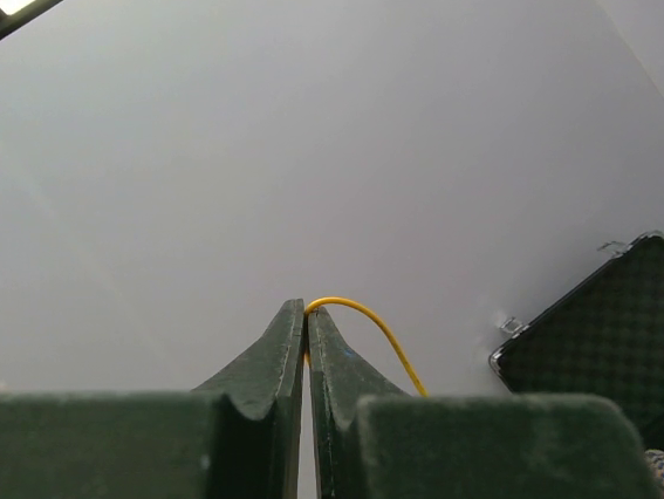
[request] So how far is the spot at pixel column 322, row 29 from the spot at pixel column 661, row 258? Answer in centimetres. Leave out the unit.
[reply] 56.3
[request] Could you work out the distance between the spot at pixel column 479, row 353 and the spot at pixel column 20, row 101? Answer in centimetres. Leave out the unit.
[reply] 70.9
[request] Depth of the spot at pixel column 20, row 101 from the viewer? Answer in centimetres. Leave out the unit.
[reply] 57.8
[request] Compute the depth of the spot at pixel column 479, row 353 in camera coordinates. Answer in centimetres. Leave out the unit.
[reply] 66.0
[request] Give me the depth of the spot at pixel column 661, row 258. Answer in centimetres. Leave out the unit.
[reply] 64.4
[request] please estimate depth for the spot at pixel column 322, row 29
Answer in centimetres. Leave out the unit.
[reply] 64.0
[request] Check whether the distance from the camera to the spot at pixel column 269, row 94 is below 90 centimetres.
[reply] yes
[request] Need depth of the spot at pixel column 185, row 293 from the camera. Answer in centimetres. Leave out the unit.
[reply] 60.4
